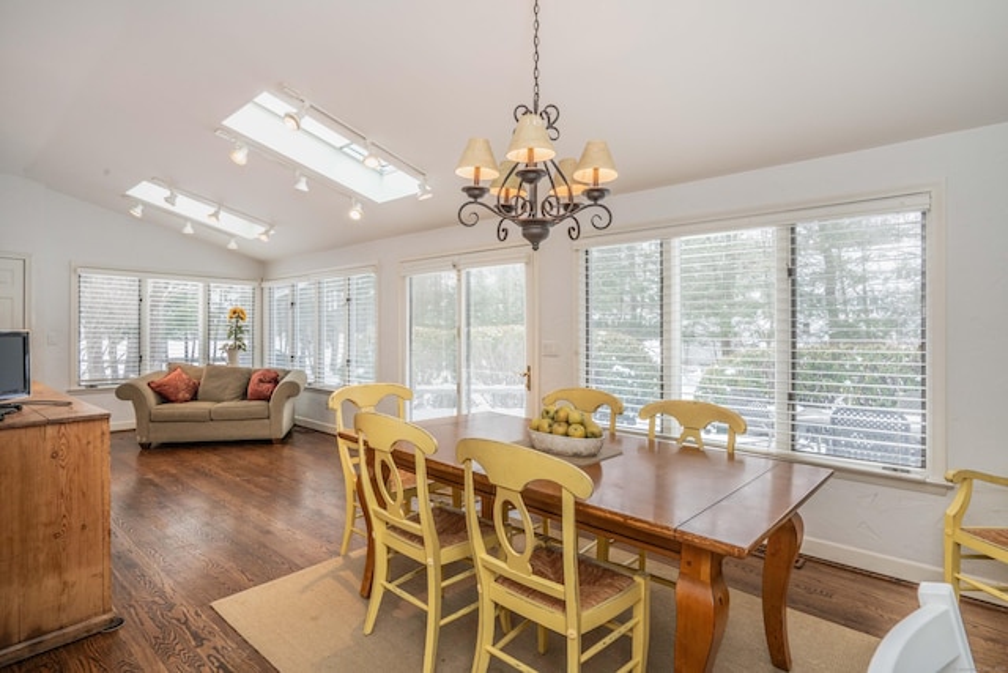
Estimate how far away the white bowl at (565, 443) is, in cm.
213.3
